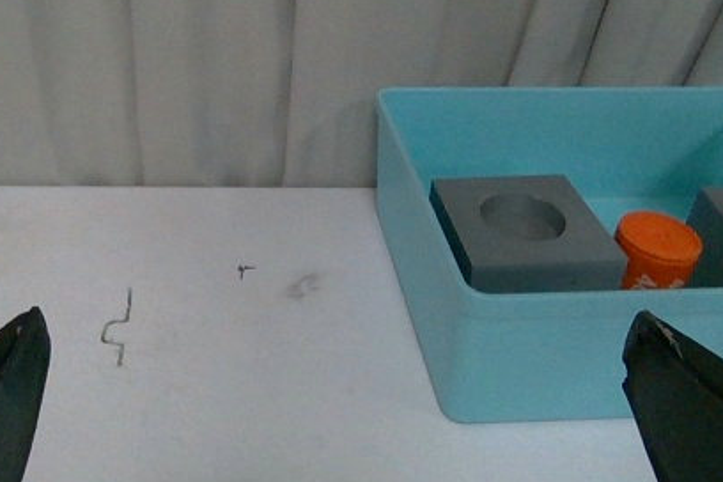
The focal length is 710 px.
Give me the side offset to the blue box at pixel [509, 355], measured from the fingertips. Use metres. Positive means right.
0.119
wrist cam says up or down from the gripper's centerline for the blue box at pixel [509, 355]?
down
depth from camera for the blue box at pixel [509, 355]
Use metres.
0.358
